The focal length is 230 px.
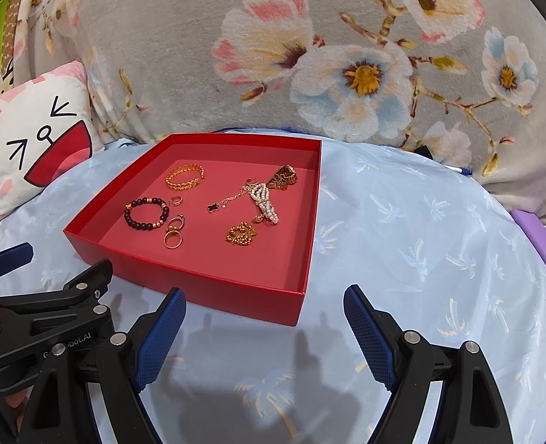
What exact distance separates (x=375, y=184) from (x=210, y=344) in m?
0.277

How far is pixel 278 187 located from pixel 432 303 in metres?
0.224

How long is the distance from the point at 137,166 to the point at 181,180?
6.9cm

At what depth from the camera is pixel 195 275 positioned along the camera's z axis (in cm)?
14.2

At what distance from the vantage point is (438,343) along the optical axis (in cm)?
14.1

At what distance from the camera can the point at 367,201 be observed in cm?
27.7

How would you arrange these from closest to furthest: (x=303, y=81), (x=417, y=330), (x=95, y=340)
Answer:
1. (x=95, y=340)
2. (x=417, y=330)
3. (x=303, y=81)

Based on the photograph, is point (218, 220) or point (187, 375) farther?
point (218, 220)

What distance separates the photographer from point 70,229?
0.176 meters

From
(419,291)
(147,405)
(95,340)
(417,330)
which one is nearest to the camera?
(95,340)

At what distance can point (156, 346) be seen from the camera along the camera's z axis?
7.0cm

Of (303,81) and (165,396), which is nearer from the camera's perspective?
(165,396)

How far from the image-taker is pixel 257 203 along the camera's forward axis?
26.9 cm

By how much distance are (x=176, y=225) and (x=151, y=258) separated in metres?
0.050

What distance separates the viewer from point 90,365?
0.050 metres

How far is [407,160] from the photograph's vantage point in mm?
351

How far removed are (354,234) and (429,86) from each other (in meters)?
0.317

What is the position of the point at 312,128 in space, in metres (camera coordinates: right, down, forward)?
(0.077, -0.179, 0.420)

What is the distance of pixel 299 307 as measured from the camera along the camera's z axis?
14.3 cm

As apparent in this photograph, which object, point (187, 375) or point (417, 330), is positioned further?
point (417, 330)

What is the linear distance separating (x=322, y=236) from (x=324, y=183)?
0.316 feet

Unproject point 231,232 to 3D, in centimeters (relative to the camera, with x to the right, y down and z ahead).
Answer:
(-4.2, 1.1, 23.6)

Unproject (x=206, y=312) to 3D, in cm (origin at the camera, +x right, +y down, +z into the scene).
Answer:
(-5.2, 7.1, 16.9)
